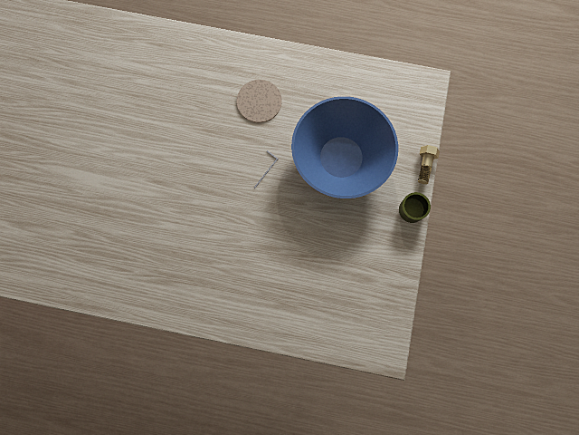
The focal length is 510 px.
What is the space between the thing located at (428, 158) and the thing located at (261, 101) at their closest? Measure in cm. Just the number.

27.5

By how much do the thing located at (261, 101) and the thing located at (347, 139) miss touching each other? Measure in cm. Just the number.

8.0

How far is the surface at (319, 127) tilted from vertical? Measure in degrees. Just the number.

40

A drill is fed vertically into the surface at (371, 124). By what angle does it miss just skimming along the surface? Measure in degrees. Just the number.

39

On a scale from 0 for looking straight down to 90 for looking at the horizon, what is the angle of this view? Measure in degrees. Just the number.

11

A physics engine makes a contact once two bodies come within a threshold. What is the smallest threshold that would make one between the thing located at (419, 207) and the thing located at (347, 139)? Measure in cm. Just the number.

5.2

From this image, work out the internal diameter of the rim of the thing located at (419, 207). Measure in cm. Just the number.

4.3

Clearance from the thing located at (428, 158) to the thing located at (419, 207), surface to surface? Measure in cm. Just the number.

2.7

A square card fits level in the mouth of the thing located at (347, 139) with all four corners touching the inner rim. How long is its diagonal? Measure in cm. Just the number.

17.9

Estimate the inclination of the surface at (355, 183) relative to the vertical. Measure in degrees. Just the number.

40

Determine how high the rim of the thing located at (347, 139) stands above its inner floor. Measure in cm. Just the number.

6.1

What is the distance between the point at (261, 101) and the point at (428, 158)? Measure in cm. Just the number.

33.1

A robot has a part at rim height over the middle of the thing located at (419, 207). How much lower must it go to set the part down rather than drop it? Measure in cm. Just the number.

2.8

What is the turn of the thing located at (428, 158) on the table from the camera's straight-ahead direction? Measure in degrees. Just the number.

14

